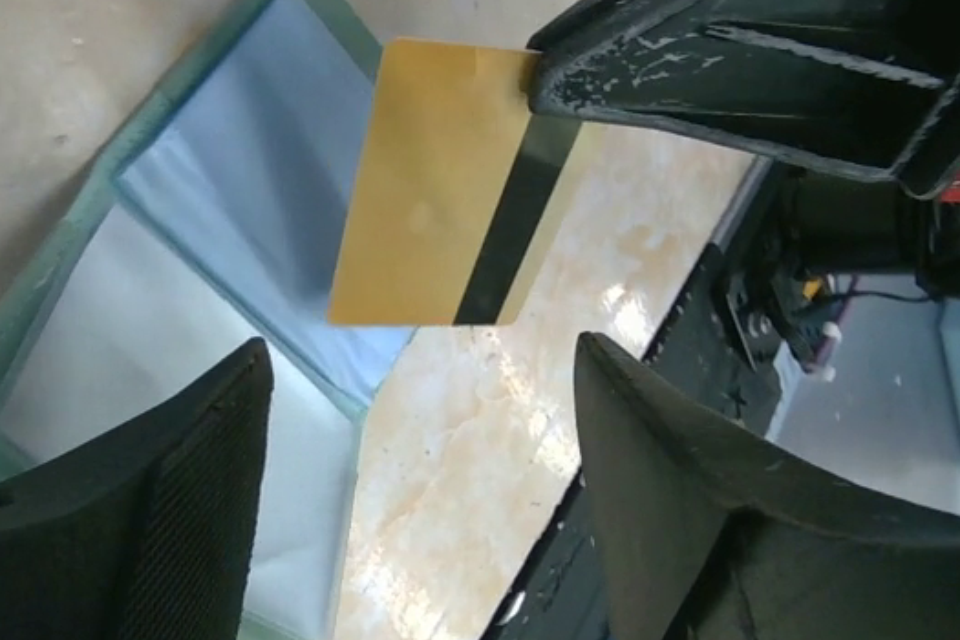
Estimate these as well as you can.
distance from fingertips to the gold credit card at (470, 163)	4 cm.
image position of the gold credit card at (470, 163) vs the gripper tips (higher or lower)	Higher.
